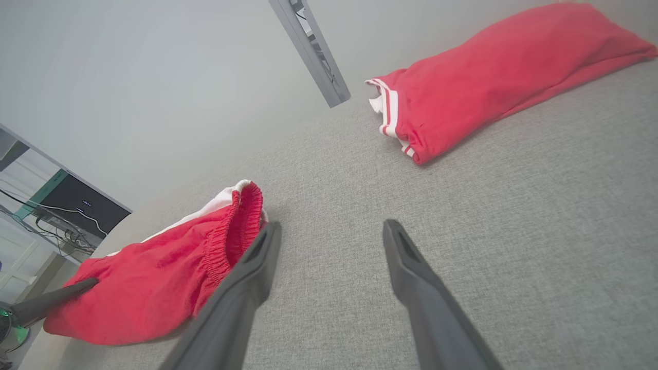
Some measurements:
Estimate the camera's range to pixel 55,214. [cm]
125.2
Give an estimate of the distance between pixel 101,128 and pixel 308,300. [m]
0.971
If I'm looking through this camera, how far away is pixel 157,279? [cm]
26.1
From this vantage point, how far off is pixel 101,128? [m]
0.779
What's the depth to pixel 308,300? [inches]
7.6
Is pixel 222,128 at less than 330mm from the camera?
No.
